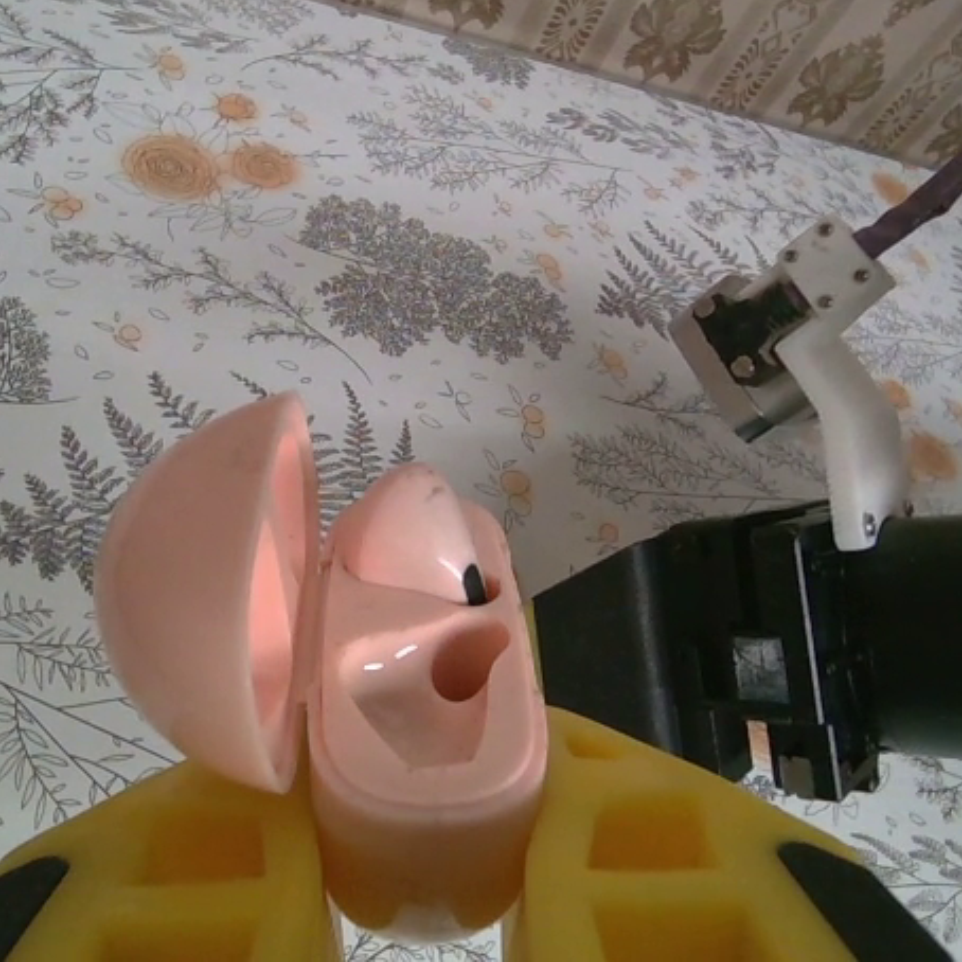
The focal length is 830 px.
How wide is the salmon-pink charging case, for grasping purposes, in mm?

44

